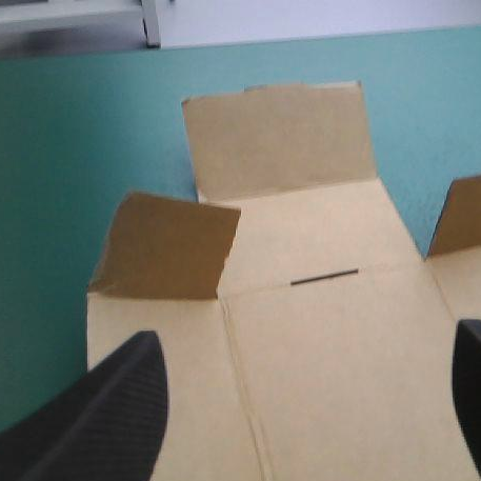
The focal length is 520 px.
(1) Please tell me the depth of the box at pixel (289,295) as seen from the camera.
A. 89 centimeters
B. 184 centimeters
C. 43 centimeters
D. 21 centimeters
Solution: C. 43 centimeters
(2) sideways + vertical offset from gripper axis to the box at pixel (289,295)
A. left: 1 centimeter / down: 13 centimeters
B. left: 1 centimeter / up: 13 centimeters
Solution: A. left: 1 centimeter / down: 13 centimeters
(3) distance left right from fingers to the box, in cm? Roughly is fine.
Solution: left: 1 centimeter
